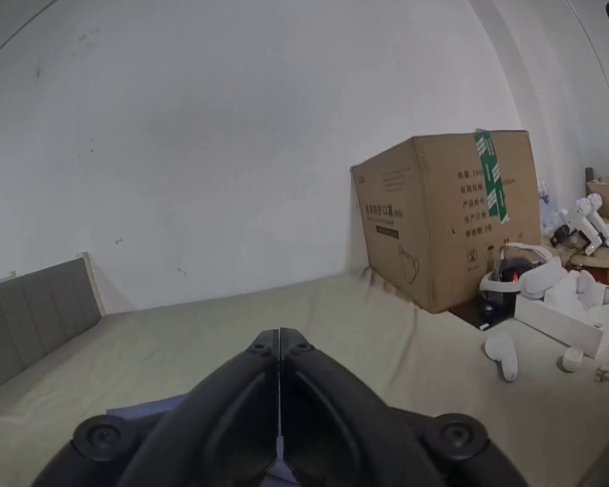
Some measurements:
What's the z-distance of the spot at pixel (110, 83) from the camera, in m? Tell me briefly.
Estimated at 0.956m.
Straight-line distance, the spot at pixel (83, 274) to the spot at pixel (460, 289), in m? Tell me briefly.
The distance is about 1.695m.
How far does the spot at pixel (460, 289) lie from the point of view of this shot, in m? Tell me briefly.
Somewhere near 0.666m.
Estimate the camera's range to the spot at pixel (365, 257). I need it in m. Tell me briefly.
1.267m from the camera.
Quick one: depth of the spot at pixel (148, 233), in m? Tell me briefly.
It's 1.120m away.
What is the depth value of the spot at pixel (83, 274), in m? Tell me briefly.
1.016m or so.
